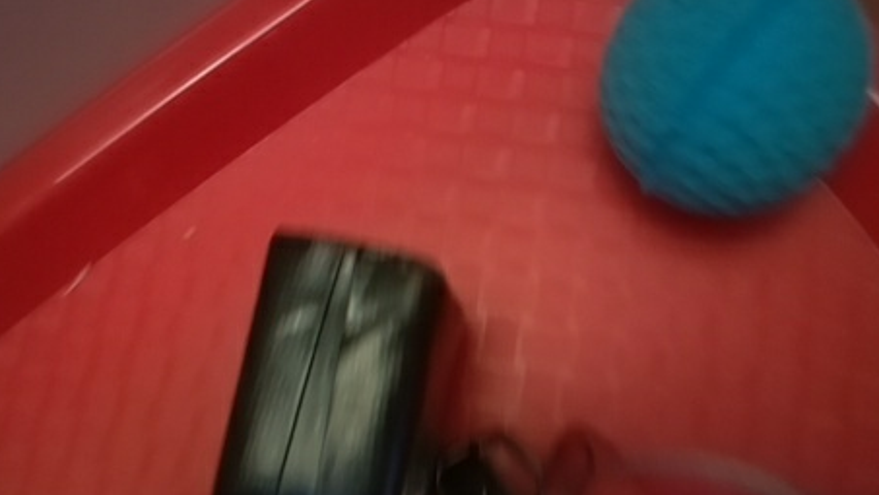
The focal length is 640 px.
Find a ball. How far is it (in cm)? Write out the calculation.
Location: (734, 88)
Edge pixels: (604, 66), (869, 90)
Size in the image = √((869 − 604)² + (90 − 66)²) = 266 px
Actual size ≈ 3.9 cm
Depth = focal length × actual size / size in the image = 640 × 3.9 / 266 = 9.4 cm
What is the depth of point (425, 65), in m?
0.130
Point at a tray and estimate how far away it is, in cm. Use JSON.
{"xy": [878, 340], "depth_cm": 11.3}
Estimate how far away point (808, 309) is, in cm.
11.5
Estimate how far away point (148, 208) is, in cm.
13.0
